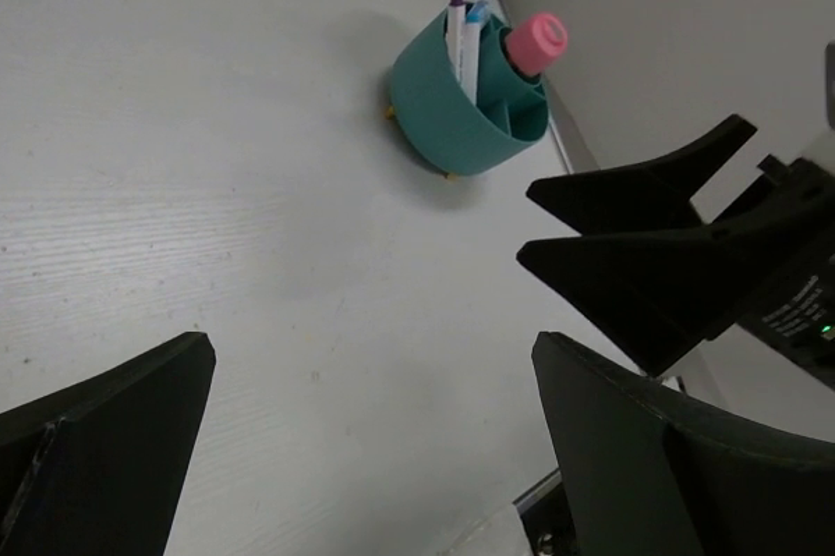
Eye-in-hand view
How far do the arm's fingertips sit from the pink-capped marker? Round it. about 39 centimetres
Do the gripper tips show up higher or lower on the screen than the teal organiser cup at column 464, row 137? lower
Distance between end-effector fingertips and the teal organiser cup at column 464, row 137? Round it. about 37 centimetres
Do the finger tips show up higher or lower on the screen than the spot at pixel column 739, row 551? higher
